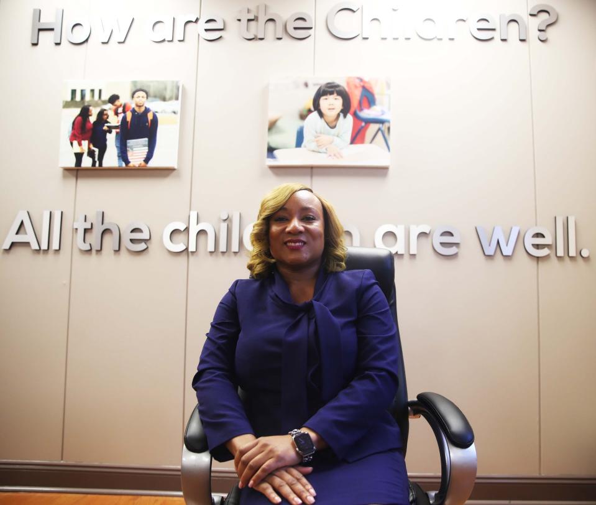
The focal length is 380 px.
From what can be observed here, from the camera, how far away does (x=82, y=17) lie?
2.41m

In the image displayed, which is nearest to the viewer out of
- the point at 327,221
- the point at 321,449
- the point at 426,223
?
the point at 321,449

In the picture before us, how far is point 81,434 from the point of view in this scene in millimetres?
2238

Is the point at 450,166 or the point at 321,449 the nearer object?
the point at 321,449

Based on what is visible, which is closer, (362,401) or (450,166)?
(362,401)

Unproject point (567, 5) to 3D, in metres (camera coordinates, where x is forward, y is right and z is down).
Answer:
(2.31, 1.64, -1.50)

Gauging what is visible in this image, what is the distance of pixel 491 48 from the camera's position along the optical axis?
2.30m

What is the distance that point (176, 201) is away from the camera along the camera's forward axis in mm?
2303

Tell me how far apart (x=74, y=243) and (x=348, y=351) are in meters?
1.89

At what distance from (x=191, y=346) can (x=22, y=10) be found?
7.87 feet

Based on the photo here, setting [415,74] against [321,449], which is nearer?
[321,449]

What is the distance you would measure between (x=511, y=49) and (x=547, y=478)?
2.49 metres

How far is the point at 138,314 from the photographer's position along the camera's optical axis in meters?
2.27

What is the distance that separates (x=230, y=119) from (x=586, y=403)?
8.63ft

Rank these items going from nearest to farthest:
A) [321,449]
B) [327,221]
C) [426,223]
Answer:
[321,449] → [327,221] → [426,223]

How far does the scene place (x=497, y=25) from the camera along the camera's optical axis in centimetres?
229

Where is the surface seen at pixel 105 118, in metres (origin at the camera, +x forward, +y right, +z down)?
(2.34, -1.18, -0.82)

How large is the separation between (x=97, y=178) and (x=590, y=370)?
122 inches

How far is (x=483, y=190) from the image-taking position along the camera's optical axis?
223 cm

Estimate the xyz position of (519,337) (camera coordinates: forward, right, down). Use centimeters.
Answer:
(217, 126, 48)

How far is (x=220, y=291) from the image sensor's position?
2.25 metres

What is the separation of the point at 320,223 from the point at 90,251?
5.27 ft

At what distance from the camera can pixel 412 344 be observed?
2191 mm
